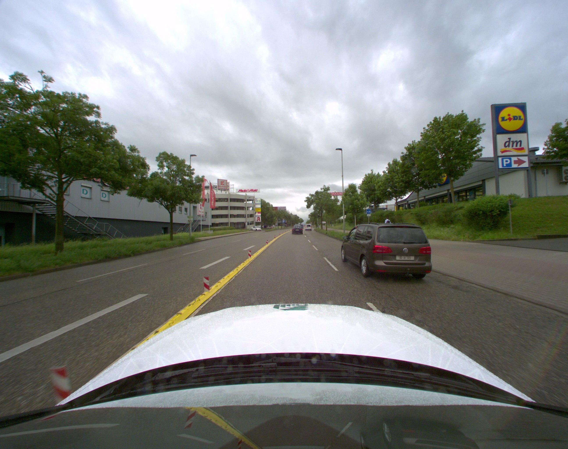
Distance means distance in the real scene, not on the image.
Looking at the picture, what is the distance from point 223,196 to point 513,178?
7120 cm

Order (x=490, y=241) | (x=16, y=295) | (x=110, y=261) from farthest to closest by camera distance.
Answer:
(x=490, y=241) > (x=110, y=261) > (x=16, y=295)

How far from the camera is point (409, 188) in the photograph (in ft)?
109

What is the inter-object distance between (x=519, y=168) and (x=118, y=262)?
30.8 m

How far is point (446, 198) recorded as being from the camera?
41301 mm

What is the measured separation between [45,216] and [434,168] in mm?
42623

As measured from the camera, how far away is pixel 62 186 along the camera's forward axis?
11.1 metres

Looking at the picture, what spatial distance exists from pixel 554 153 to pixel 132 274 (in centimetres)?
3224

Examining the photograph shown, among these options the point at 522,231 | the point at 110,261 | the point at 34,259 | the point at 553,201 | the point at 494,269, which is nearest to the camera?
the point at 494,269

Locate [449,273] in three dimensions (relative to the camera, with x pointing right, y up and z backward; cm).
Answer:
(499, -155, -657)

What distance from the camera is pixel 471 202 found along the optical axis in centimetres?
1544

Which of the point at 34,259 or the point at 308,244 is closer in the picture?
the point at 34,259

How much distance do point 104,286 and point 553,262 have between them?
13.9 m

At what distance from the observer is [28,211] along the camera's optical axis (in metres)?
20.4

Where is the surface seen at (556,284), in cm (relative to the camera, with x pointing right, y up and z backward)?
(640, -142, -505)

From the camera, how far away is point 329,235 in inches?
1187

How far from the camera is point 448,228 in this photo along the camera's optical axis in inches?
716

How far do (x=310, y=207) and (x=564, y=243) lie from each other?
39.1 meters

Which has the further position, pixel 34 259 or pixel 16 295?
pixel 34 259

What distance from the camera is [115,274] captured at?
7544 millimetres

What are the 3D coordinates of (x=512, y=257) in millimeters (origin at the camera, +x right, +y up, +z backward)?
(8616, -1303, -8174)

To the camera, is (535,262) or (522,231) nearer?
(535,262)

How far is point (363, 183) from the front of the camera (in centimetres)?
4896
